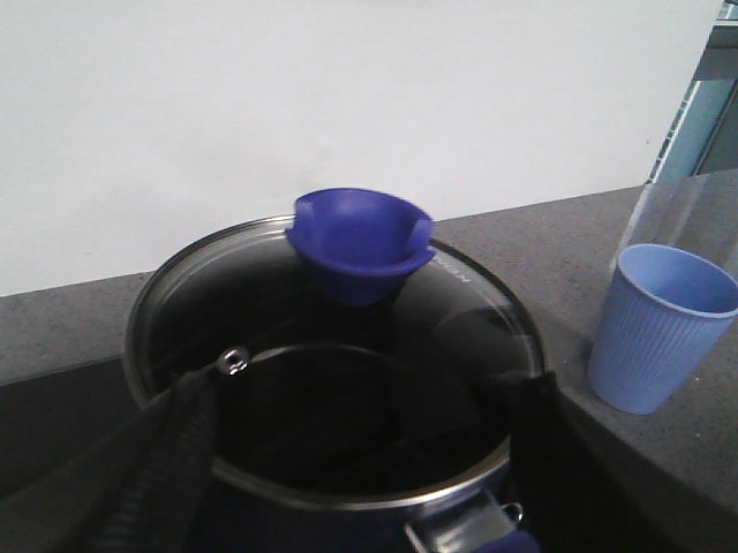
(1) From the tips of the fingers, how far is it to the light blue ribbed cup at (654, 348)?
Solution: About 32.1 centimetres.
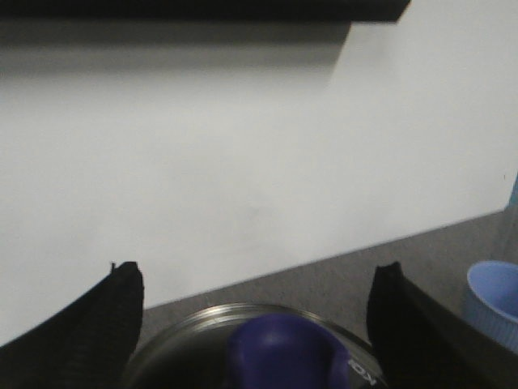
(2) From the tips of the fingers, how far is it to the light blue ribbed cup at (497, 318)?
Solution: About 30.4 centimetres.
